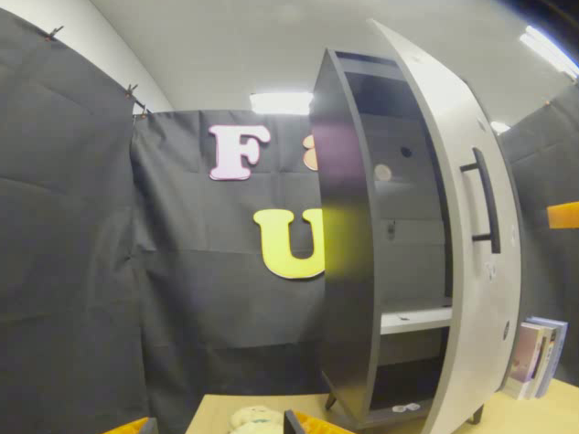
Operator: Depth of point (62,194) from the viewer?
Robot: The camera is 0.657 metres from point (62,194).
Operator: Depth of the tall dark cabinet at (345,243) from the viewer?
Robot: The camera is 0.603 metres from the tall dark cabinet at (345,243).
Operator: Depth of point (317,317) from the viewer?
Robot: The camera is 1.074 metres from point (317,317).
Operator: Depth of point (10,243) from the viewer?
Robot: The camera is 0.442 metres from point (10,243).
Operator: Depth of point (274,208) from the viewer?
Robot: The camera is 1.200 metres from point (274,208).
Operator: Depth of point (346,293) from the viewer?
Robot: The camera is 0.584 metres from point (346,293).
